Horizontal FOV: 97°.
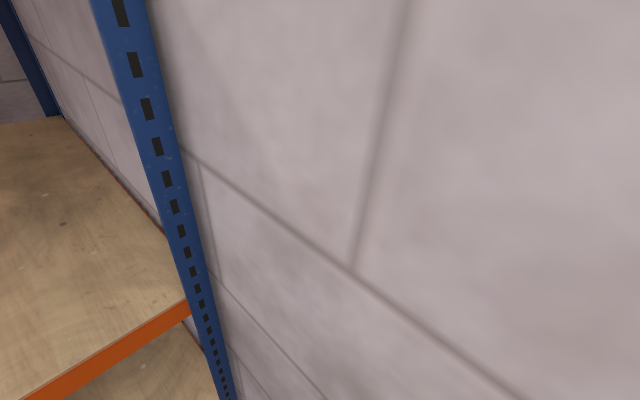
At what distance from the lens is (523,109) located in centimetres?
9.0

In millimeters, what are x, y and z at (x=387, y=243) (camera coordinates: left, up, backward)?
(-36, -23, -152)

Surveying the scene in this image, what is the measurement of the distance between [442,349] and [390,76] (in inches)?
5.57

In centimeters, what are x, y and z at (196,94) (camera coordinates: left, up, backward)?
(10.1, 8.7, -23.5)

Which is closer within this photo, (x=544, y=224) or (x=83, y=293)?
(x=544, y=224)

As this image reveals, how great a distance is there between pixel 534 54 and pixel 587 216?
5.2 centimetres

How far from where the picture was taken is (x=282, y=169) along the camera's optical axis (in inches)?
7.58

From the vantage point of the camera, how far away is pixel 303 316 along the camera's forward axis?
0.853 ft

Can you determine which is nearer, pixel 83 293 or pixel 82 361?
pixel 82 361

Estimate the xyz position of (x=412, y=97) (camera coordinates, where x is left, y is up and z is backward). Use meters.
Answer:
(-0.036, 0.040, -0.112)

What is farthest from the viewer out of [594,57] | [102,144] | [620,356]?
[102,144]

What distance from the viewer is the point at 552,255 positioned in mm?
100

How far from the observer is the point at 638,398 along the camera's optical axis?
3.90 inches

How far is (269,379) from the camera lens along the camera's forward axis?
427 mm

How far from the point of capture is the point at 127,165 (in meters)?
0.531

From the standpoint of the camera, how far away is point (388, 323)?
0.585 feet

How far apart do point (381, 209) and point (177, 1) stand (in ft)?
0.664

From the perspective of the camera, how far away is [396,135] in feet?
0.406

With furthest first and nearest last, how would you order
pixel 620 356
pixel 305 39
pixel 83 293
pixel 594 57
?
pixel 83 293 → pixel 305 39 → pixel 620 356 → pixel 594 57

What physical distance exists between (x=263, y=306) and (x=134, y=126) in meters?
0.224

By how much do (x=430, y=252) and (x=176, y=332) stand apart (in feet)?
2.876

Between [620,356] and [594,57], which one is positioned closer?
[594,57]

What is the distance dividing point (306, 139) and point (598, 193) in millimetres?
125
